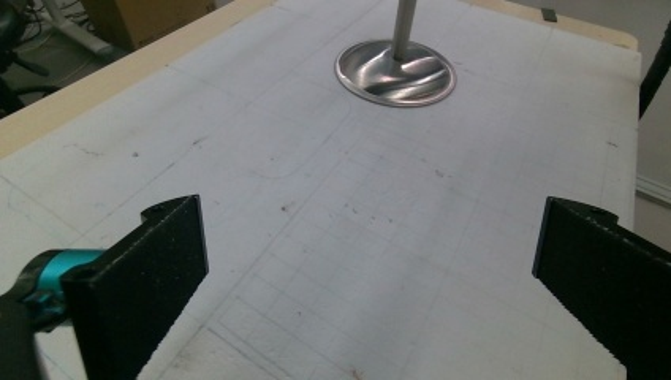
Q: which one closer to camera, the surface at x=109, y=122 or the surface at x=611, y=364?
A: the surface at x=611, y=364
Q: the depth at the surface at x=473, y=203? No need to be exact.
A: 30 centimeters
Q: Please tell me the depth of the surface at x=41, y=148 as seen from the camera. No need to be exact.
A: 32 centimeters
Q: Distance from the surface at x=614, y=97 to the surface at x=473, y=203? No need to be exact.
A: 27 centimeters
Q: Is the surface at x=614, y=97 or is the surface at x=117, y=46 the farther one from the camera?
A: the surface at x=117, y=46
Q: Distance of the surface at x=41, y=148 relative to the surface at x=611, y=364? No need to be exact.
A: 49 centimeters
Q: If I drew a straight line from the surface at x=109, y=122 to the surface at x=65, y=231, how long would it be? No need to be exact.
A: 13 centimeters
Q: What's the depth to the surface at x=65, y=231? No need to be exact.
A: 27 centimeters
